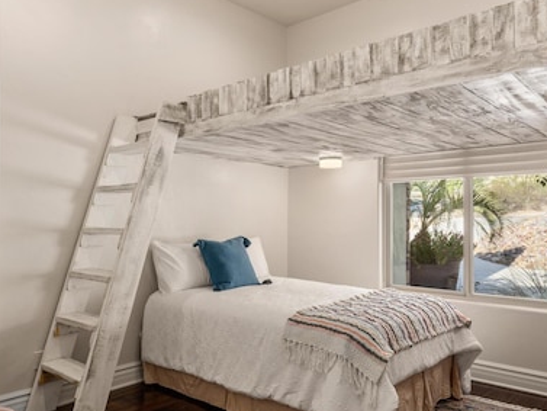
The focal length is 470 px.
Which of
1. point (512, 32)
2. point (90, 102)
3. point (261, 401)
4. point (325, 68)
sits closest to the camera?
point (512, 32)

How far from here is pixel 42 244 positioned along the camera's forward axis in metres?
2.99

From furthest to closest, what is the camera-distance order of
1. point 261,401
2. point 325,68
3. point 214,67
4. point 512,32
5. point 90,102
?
point 214,67 → point 90,102 → point 261,401 → point 325,68 → point 512,32

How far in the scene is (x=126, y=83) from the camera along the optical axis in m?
3.50

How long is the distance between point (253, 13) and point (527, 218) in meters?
3.03

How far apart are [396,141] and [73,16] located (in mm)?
2366

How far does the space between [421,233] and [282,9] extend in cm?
246

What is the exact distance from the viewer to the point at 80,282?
3.04 meters

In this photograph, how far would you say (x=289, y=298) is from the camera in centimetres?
314

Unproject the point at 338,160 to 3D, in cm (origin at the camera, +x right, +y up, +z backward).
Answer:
(53, 37, -393)

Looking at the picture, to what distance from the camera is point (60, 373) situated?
106 inches

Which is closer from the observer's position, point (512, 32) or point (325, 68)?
point (512, 32)

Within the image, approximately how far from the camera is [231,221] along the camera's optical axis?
14.1 feet

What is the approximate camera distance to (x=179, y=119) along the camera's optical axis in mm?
2995

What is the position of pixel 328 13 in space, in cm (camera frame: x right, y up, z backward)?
(53, 184, -464)

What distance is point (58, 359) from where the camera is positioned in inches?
114

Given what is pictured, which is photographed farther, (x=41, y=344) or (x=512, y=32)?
(x=41, y=344)

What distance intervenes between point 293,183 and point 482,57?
10.2ft

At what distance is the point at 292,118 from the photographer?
2.52 meters

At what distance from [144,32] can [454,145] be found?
252 cm

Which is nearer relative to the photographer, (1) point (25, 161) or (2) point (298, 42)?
(1) point (25, 161)

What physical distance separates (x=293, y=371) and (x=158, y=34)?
108 inches

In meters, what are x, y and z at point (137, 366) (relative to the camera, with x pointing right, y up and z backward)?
(-1.03, -1.21, -3.51)
